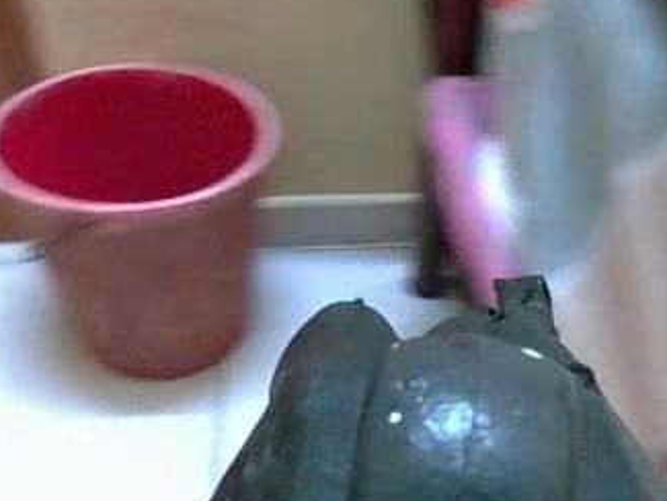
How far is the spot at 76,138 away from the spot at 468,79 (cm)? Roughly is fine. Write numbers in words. forty-six centimetres
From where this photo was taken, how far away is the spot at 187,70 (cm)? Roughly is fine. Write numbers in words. ninety-eight centimetres
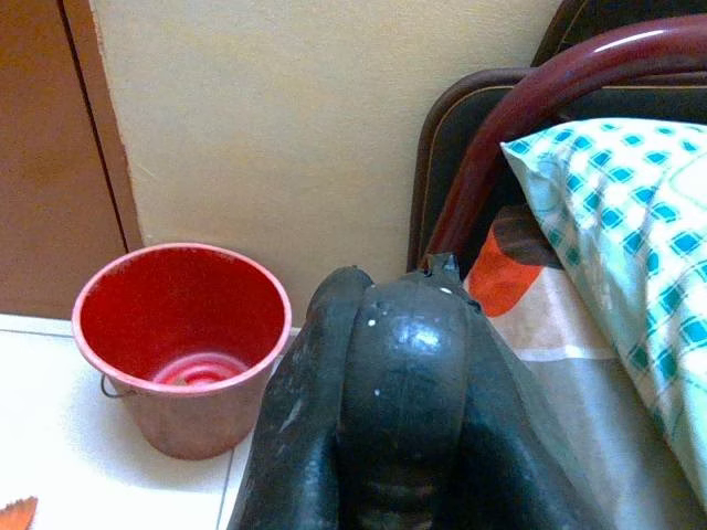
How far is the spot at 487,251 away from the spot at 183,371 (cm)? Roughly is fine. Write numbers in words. sixty-four centimetres
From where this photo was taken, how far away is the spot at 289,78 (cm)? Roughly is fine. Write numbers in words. fifty-seven centimetres
